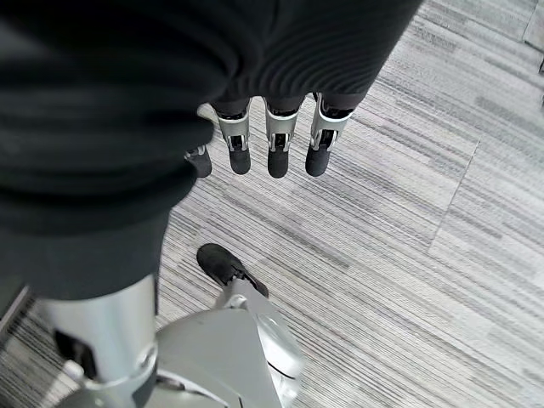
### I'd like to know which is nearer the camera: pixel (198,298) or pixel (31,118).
pixel (31,118)

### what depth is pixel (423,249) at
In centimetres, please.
57.6cm

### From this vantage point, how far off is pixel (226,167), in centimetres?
62.6cm

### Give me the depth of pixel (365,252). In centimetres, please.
57.8cm

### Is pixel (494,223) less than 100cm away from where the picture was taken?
yes

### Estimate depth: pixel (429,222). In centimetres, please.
58.4cm

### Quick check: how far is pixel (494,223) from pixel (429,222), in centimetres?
13.9cm

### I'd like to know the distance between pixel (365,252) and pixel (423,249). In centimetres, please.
12.2cm

